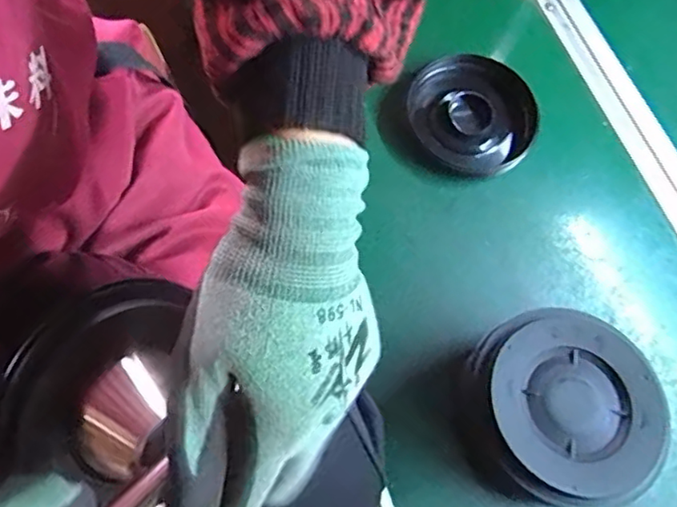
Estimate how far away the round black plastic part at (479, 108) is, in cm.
56.6
